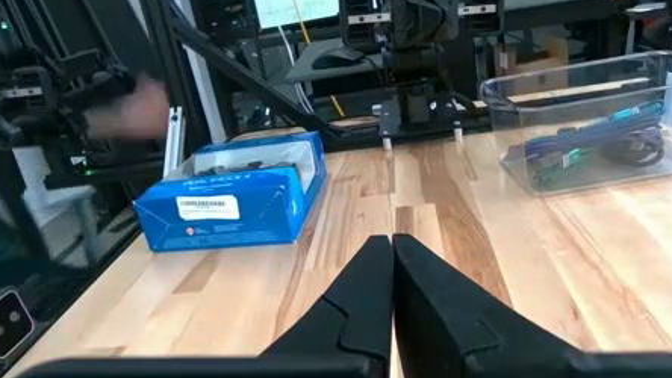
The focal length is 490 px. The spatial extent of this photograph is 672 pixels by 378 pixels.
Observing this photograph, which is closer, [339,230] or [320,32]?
[339,230]

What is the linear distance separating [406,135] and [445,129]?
58 millimetres

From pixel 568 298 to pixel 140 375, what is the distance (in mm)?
379

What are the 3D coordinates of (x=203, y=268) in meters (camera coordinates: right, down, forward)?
(-0.132, 0.079, 0.497)

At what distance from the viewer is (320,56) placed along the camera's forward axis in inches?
43.58

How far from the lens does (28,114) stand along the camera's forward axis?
2.468ft

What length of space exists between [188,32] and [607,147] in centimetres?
56.7

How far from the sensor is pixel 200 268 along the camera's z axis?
498 millimetres

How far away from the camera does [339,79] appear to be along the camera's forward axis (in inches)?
42.11

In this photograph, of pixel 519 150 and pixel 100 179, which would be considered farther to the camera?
pixel 100 179

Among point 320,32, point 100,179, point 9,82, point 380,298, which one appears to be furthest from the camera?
point 320,32

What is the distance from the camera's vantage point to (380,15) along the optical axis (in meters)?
0.550

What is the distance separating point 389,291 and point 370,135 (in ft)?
2.226

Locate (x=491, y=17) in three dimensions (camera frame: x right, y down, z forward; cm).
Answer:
(18.7, -20.7, 57.7)

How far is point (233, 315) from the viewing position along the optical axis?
0.416 meters

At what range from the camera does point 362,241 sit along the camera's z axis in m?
0.492

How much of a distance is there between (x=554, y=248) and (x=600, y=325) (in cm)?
10.0

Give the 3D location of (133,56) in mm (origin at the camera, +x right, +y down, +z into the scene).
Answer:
(-1228, -808, 2979)

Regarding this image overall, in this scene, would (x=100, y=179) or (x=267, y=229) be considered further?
(x=100, y=179)

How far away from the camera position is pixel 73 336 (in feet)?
1.404

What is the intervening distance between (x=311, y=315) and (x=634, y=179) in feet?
1.778

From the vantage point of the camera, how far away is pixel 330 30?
312.3 cm

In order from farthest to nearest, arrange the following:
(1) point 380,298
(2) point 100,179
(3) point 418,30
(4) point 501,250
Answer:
1. (2) point 100,179
2. (3) point 418,30
3. (4) point 501,250
4. (1) point 380,298
